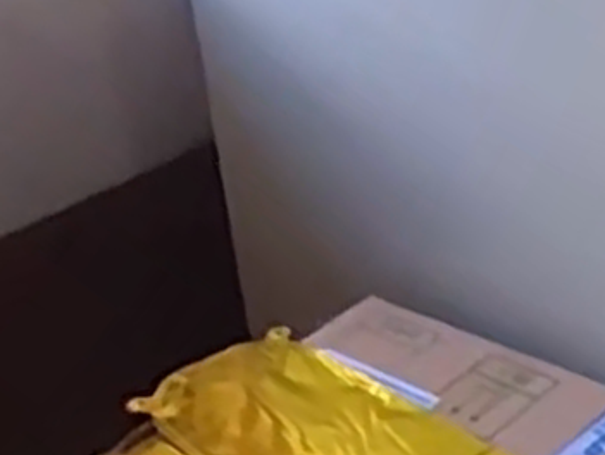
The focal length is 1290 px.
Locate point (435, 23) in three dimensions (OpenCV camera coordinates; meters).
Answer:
(0.134, -0.205, 1.311)

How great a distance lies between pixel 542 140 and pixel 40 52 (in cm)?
52.3

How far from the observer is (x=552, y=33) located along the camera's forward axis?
137.7 cm

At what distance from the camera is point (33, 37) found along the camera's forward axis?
125.8 cm

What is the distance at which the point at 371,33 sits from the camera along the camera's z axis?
1.27 meters

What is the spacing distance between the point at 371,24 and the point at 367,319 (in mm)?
459

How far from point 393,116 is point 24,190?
1.334 ft

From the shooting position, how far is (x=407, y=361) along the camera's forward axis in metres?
0.85

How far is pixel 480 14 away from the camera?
133.9 centimetres

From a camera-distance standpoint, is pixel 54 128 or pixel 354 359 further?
pixel 54 128

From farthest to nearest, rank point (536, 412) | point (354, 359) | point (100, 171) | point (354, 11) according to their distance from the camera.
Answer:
point (100, 171) > point (354, 11) > point (354, 359) > point (536, 412)

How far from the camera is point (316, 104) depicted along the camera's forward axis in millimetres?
1246

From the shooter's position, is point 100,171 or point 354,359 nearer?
point 354,359

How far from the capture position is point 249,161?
119.4cm

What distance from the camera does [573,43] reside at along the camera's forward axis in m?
1.39

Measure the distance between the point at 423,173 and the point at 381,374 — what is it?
52.5cm

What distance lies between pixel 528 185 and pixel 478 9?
7.61 inches

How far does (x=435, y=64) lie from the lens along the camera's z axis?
132.0 centimetres

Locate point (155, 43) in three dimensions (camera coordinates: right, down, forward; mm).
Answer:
(-152, -191, 1397)

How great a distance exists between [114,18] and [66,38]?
0.06 m

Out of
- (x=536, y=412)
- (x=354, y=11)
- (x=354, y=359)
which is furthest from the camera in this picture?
(x=354, y=11)

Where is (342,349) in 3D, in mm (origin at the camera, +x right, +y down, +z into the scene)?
(27, 82, 874)
